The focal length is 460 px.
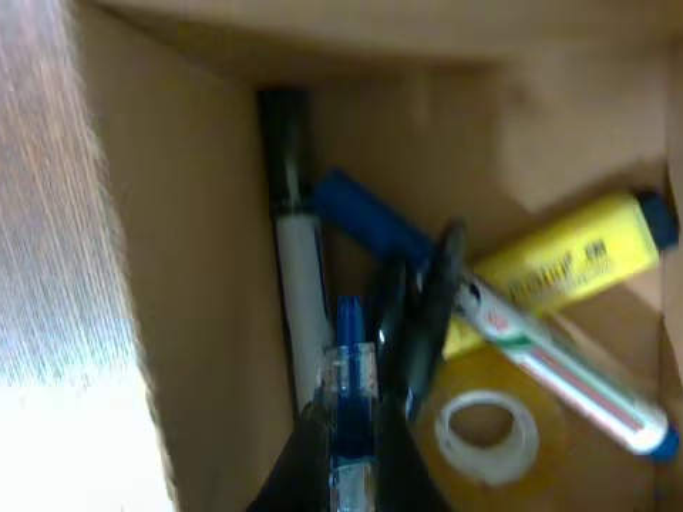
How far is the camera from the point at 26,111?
165 millimetres

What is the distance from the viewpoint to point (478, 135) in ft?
0.504

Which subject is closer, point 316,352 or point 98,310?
point 316,352

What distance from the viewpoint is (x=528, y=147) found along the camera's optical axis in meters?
0.153

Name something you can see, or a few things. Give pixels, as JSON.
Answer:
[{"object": "blue pen", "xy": [347, 357]}]

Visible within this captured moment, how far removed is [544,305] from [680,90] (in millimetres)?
78

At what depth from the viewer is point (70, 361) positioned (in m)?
0.186

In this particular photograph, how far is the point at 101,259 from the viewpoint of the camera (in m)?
0.176

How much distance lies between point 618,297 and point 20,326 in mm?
227

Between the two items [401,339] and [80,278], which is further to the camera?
[80,278]

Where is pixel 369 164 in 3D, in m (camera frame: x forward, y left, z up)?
(0.158, -0.010, 0.031)

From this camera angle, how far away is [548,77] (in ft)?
0.485

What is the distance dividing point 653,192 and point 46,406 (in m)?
0.239

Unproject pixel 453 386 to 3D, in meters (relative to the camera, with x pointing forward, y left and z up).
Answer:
(0.168, -0.041, -0.048)

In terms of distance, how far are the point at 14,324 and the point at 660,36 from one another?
251 millimetres

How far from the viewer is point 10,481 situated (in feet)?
0.663

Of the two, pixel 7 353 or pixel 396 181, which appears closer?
pixel 396 181

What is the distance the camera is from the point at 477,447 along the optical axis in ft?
0.579
